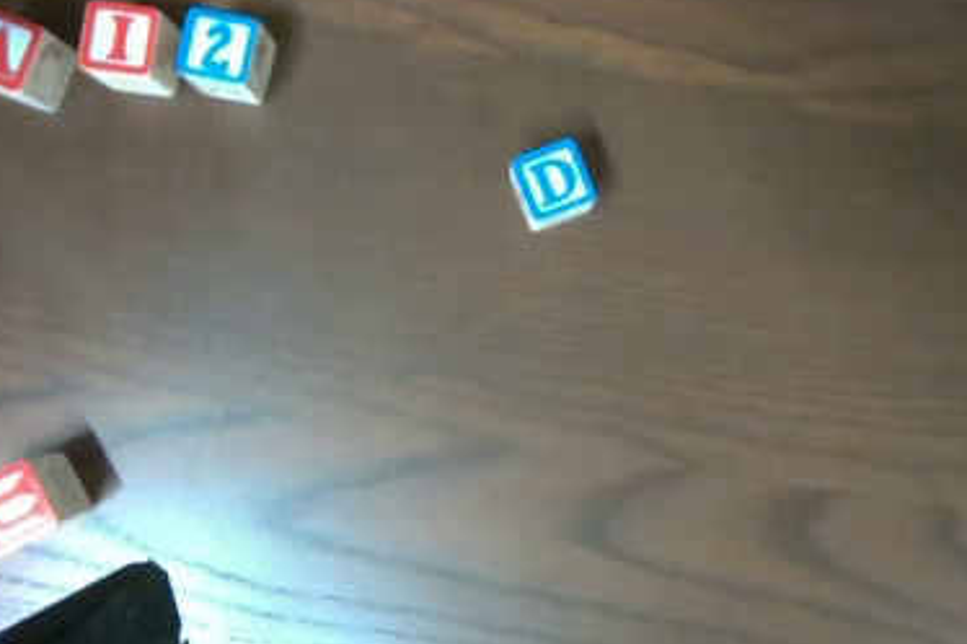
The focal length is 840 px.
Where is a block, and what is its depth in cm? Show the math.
Position in the image: (16, 60)
Edges: (1, 94), (28, 25)
Span in pixels = sqrt((28 - 1)^2 + (94 - 25)^2) = 74 px
Physical span ≈ 3.1 cm
Depth = focal length * physical span / span in pixels = 840 * 3.1 / 74 = 35.2 cm
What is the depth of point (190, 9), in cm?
38.3
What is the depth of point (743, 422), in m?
0.397
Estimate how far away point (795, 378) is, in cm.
40.0
